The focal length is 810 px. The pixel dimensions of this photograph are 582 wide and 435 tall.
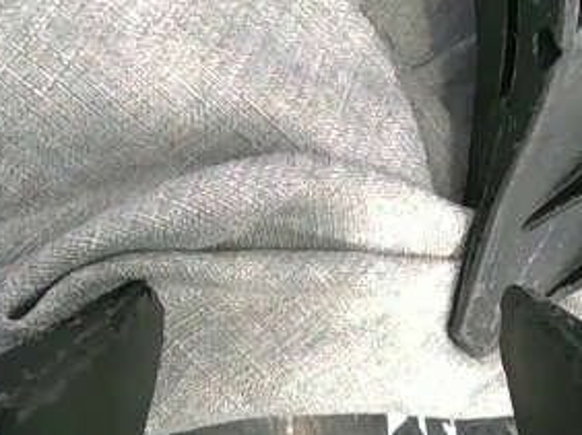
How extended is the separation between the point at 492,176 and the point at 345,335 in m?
0.05

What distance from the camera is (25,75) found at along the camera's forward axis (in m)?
0.14

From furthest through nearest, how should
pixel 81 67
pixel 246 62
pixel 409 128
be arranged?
pixel 409 128, pixel 246 62, pixel 81 67

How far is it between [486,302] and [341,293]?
0.04 m

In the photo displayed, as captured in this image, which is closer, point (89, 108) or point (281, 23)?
point (89, 108)

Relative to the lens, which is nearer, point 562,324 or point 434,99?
point 562,324

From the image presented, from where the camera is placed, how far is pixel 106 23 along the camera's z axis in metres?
0.15

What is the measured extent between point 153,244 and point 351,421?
0.08m

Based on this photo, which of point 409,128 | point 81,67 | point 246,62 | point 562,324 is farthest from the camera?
point 409,128

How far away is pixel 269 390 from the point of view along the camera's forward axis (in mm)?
171

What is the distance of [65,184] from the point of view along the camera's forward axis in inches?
5.90

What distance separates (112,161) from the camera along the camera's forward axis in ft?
0.51

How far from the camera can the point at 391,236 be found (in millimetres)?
180

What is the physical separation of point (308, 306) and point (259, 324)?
0.040ft

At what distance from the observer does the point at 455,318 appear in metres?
0.20

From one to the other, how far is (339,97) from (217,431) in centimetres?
8.0

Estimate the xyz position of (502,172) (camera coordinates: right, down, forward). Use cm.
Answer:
(5.1, -1.1, 19.0)

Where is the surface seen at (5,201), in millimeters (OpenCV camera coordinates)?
(-50, -3, 144)

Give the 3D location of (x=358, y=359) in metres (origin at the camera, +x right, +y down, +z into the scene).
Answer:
(0.015, 0.032, 0.181)

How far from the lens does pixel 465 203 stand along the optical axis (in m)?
0.20

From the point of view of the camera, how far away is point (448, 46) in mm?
215

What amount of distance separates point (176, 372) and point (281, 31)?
0.250 ft
